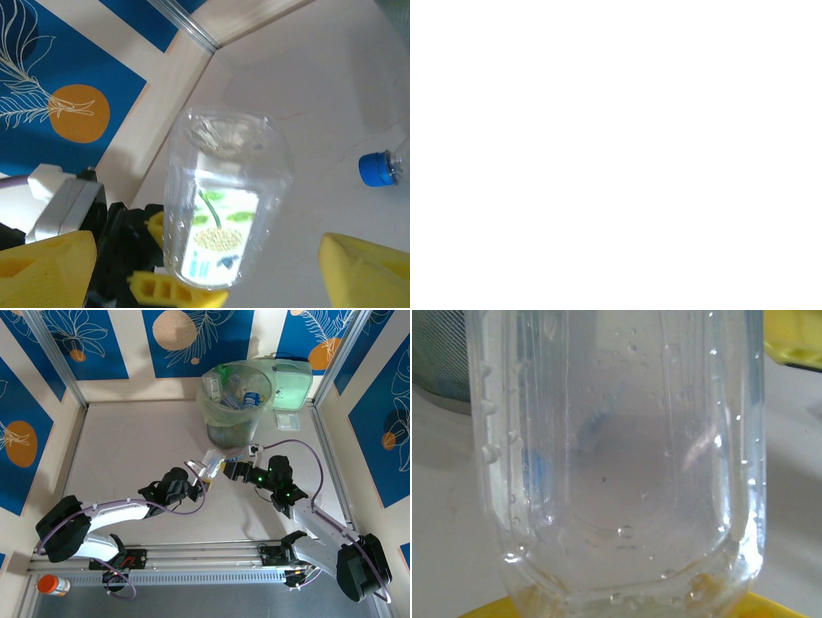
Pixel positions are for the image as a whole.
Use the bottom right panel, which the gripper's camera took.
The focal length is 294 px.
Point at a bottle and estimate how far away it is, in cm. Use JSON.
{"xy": [619, 459], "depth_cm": 26.7}
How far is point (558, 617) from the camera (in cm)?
7.0
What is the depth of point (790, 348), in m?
0.12
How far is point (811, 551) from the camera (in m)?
0.24
